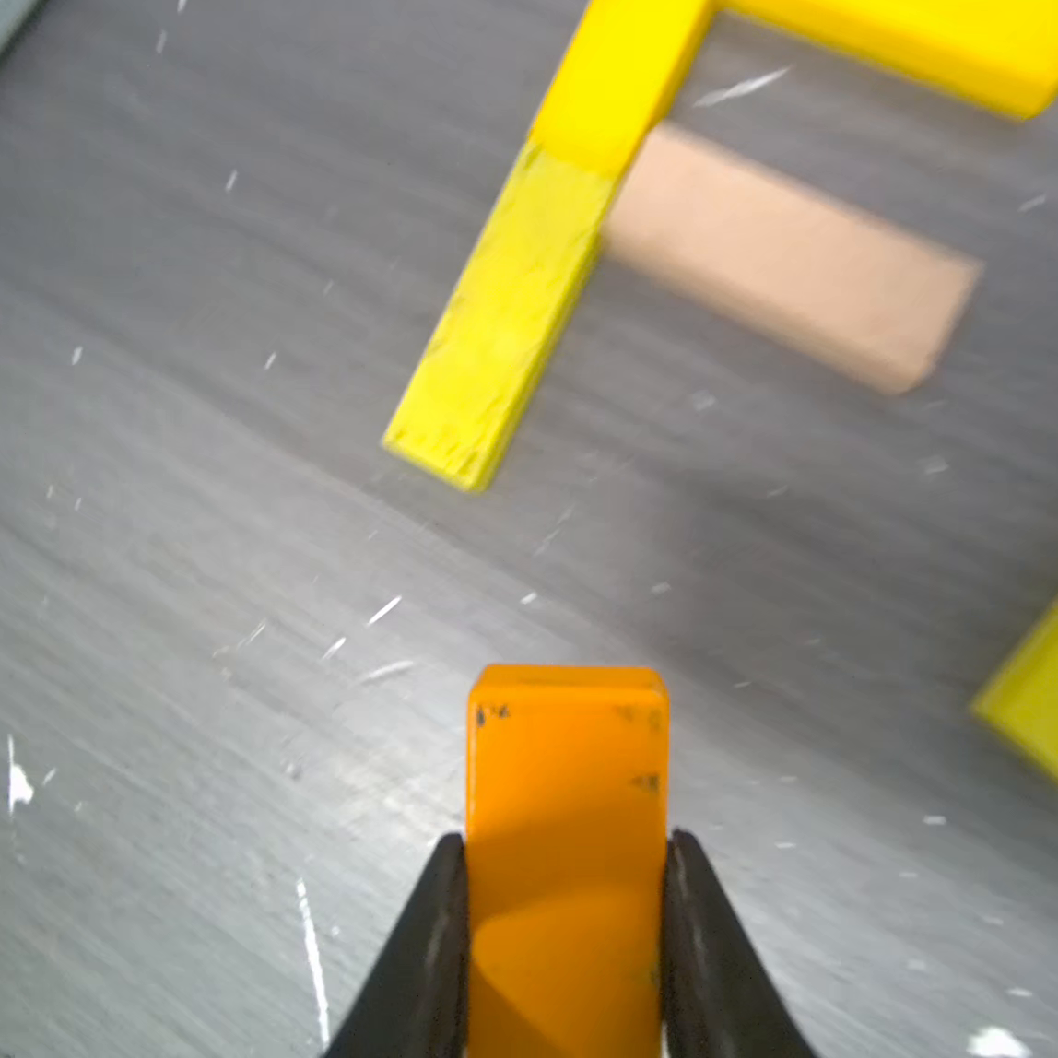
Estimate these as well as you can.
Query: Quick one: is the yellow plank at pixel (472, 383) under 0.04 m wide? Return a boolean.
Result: True
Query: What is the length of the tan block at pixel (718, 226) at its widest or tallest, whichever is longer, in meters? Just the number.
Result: 0.087
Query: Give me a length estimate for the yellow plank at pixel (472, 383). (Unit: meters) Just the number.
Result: 0.084
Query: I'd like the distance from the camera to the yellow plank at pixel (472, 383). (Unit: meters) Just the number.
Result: 0.161
